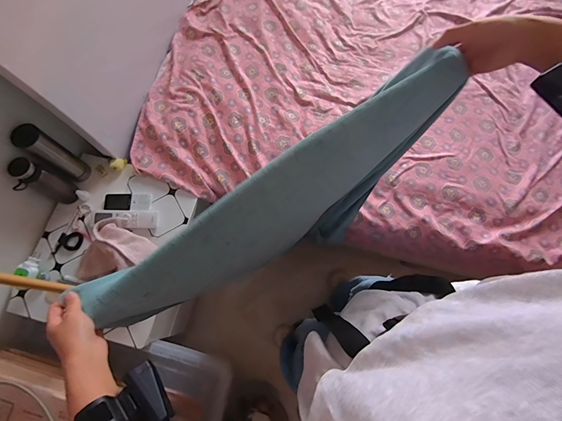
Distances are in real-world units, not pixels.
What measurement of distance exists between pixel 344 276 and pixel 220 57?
0.937 meters

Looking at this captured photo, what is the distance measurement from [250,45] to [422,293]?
38.65 inches

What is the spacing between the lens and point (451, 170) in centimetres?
93.9

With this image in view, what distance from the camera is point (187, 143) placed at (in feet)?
3.088

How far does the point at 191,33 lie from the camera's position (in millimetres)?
1071

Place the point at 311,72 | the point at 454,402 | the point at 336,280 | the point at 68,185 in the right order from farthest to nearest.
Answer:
the point at 336,280 > the point at 311,72 > the point at 68,185 > the point at 454,402

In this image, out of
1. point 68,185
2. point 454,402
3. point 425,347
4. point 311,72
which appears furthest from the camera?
point 311,72

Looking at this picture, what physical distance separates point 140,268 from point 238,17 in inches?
40.12

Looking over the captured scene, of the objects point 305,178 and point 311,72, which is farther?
point 311,72

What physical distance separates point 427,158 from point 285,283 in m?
1.096

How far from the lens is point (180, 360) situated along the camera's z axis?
0.865 m

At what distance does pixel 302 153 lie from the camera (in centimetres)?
45.4

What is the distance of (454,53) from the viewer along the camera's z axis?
16.81 inches

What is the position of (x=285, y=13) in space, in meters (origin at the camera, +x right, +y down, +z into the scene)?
(0.018, -0.708, 1.108)

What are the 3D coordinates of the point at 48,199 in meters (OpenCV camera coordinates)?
(-0.660, -0.030, 0.875)

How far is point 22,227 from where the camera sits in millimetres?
806

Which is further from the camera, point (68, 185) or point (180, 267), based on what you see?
point (68, 185)

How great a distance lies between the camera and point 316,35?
3.571ft

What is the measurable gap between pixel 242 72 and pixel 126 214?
0.581 m

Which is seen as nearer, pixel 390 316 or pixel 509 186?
pixel 390 316

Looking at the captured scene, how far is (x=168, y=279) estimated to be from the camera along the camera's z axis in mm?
457

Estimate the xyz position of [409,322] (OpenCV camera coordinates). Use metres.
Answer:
(0.126, 0.110, 0.303)

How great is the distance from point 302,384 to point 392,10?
4.183 feet
